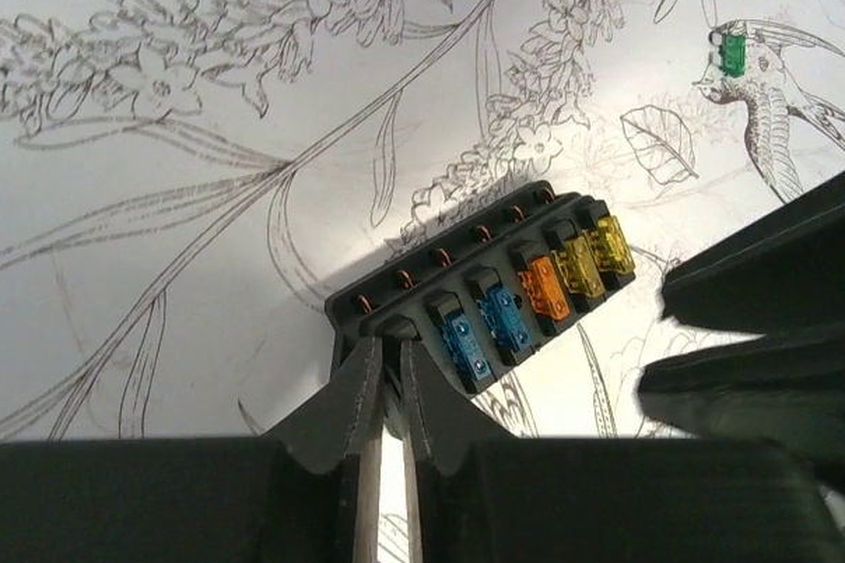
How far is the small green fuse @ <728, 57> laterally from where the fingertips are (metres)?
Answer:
0.159 metres right
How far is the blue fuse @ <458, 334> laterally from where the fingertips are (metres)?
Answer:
0.023 metres right
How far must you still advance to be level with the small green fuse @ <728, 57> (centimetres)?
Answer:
About 16.0 centimetres
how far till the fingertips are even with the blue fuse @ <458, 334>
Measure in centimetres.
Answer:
About 0.7 centimetres
